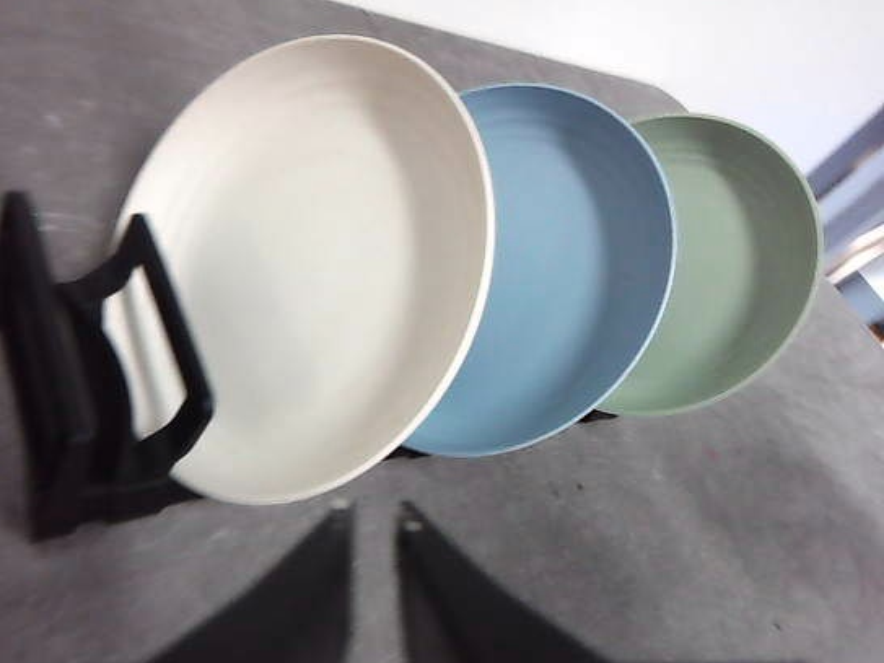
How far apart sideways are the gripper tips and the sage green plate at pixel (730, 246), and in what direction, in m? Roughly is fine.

0.23m right

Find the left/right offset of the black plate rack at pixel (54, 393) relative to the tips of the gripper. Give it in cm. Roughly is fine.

11cm left

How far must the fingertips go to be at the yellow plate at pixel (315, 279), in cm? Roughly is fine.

22cm

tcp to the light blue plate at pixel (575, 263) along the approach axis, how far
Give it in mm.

258mm

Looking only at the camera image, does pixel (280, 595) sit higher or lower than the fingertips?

lower

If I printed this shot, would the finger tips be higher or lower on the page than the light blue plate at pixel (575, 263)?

lower

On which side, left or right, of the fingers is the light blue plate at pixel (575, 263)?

right

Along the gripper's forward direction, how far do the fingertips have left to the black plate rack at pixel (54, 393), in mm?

129mm

